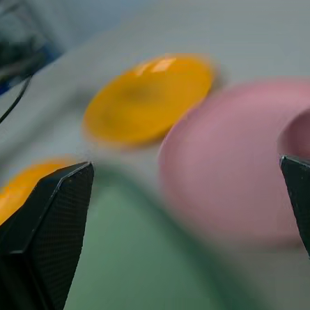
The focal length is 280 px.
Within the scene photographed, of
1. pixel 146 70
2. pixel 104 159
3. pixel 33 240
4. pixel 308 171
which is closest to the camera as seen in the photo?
pixel 33 240

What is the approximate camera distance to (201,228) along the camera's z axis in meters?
0.231

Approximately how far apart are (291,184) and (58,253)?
0.078 m

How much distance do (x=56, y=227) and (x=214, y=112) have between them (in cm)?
27.4

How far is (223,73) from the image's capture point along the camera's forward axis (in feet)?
1.253

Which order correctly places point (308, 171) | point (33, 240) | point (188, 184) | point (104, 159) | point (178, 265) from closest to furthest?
point (33, 240), point (308, 171), point (178, 265), point (188, 184), point (104, 159)

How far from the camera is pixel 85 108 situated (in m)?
0.472

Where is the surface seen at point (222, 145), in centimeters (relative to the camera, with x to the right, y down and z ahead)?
(7.1, -1.0, 28.6)

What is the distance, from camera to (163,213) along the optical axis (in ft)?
0.838

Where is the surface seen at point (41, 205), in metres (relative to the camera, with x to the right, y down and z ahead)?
(-0.028, 0.012, 0.067)

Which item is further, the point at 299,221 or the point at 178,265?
the point at 178,265

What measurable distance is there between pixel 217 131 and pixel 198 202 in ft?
0.299

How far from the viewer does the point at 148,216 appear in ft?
0.849

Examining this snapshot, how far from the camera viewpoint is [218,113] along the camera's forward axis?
317 millimetres

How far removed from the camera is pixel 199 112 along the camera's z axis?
316mm

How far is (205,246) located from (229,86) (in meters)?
0.222

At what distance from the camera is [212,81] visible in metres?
0.374

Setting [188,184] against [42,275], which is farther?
[188,184]

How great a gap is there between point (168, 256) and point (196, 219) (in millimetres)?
40

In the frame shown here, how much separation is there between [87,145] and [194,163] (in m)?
0.173

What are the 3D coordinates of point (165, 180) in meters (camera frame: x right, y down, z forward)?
(0.011, 0.026, 0.281)

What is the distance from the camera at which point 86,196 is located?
0.309 ft
